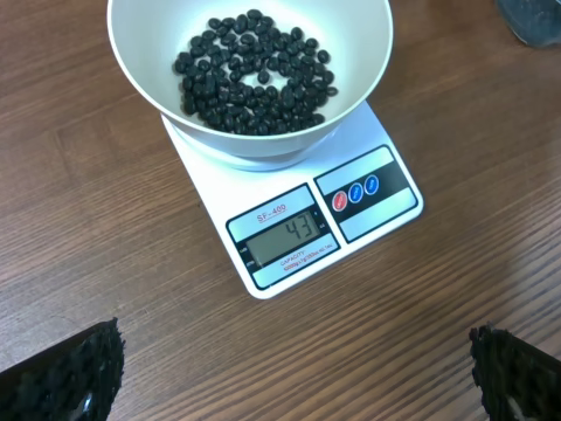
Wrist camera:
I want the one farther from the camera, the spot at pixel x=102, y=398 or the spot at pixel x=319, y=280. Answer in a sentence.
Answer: Given the spot at pixel x=102, y=398 and the spot at pixel x=319, y=280, the farther one from the lens is the spot at pixel x=319, y=280.
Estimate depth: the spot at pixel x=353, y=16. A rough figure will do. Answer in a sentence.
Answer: Relative to the camera, the spot at pixel x=353, y=16 sits at a depth of 262 millimeters.
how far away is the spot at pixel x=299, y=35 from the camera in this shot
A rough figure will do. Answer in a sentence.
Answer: The distance between the lens and the spot at pixel x=299, y=35 is 294 millimeters.
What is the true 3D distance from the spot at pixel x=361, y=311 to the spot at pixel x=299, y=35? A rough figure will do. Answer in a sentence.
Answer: A string stretched from the spot at pixel x=361, y=311 to the spot at pixel x=299, y=35 would measure 217 millimeters.
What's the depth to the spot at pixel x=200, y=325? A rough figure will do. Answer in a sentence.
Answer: The distance from the camera to the spot at pixel x=200, y=325 is 273 millimeters.
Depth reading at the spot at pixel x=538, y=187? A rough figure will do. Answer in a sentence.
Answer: From the viewpoint of this photo, the spot at pixel x=538, y=187 is 316 millimeters away.
